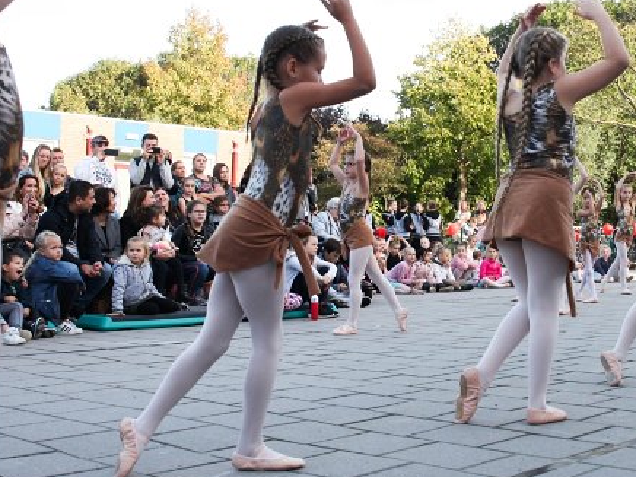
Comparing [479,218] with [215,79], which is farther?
[215,79]

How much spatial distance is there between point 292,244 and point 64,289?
687cm

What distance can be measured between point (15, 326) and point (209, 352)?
237 inches

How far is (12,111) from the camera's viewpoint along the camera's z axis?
332cm

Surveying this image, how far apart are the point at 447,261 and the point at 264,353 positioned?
54.1 ft

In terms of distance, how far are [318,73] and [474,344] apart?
17.0ft

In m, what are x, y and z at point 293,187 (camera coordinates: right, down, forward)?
(-0.09, -0.21, 4.10)

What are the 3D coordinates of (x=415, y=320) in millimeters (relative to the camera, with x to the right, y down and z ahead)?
(1141, 950, 11827)

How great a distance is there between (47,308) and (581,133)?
29357 millimetres

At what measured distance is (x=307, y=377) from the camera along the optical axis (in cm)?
688

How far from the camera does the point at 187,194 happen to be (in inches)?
541

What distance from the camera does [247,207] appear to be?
4030 millimetres

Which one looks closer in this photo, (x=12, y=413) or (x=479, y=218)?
(x=12, y=413)

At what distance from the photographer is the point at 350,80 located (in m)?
3.94

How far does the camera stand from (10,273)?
9927 millimetres

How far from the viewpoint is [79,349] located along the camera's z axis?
8787mm

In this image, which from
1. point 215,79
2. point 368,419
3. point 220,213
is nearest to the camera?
point 368,419

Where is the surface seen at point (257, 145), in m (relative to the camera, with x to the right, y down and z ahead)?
(-0.24, -0.38, 4.18)

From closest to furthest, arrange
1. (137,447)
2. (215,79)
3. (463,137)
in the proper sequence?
1. (137,447)
2. (463,137)
3. (215,79)

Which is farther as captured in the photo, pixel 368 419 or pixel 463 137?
pixel 463 137

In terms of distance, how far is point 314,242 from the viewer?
13.7 m

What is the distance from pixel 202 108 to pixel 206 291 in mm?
35817

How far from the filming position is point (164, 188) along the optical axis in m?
13.3
